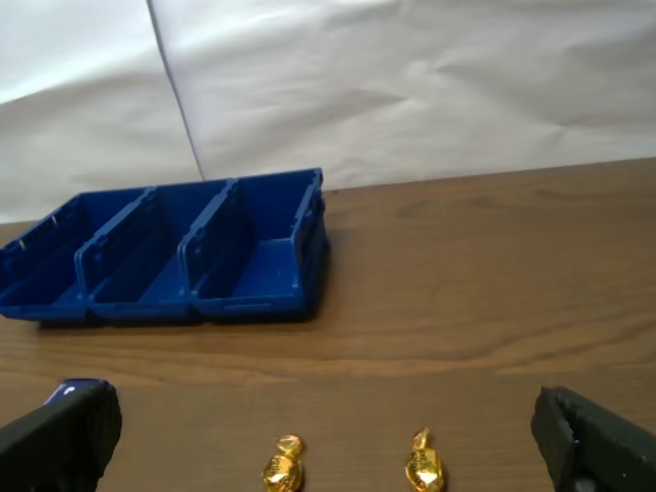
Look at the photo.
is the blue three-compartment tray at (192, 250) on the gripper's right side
no

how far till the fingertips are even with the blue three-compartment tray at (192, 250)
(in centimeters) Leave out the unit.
25.6

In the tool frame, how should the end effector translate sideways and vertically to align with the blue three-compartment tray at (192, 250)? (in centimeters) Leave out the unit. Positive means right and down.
-12.2, 10.5

